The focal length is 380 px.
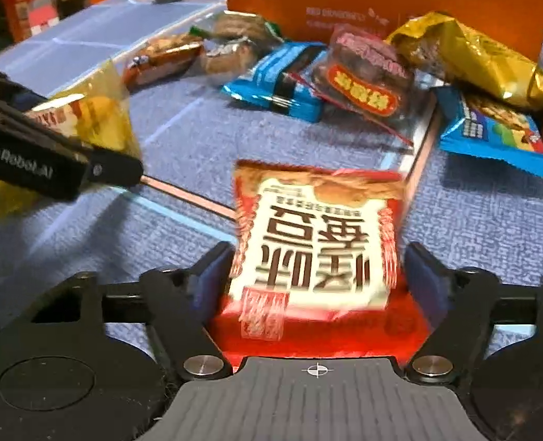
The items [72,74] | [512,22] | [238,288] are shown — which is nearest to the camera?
[238,288]

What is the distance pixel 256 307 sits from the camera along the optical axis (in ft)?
0.361

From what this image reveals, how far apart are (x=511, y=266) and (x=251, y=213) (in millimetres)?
117

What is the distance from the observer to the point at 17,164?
0.410 feet

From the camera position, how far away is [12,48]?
0.461 meters

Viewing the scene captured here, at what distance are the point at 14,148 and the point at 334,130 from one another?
17.9 centimetres

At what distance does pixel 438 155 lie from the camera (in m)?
0.207

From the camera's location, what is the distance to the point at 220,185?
207 millimetres

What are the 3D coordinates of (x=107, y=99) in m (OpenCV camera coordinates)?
(-0.100, -0.068, 0.209)

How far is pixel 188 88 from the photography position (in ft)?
0.946

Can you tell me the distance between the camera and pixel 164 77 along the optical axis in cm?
30.6

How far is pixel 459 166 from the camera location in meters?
0.199

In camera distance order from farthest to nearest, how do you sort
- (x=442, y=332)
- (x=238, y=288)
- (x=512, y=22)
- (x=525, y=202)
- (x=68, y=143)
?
(x=512, y=22) → (x=525, y=202) → (x=68, y=143) → (x=238, y=288) → (x=442, y=332)

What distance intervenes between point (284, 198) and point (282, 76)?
138 mm

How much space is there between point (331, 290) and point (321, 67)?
0.154m

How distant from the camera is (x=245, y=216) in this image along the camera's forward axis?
13.5cm

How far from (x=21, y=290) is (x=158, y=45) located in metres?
0.228

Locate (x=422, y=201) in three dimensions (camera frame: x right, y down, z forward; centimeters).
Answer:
(7.5, -0.9, 18.5)

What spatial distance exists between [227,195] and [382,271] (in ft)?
0.346

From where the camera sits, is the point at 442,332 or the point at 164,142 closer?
the point at 442,332

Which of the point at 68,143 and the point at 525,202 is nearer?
the point at 68,143

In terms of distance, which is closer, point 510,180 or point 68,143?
point 68,143

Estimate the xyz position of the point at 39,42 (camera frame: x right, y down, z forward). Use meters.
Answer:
(-0.349, -0.236, 0.448)
